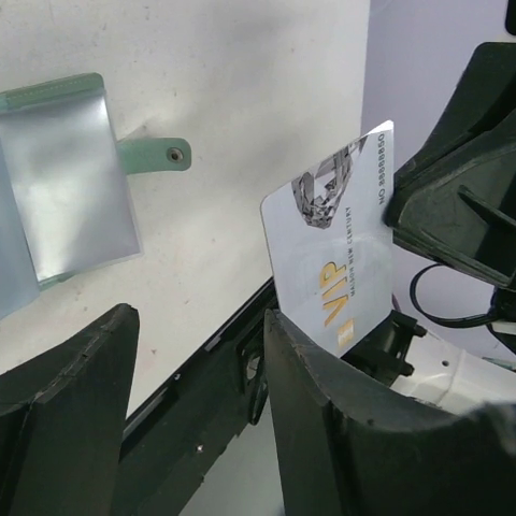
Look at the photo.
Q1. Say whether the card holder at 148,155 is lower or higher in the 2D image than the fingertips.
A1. higher

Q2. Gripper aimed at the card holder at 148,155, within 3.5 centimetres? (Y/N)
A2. N

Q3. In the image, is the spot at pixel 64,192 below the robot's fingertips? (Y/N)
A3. N

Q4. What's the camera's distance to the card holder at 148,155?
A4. ~31.1 centimetres

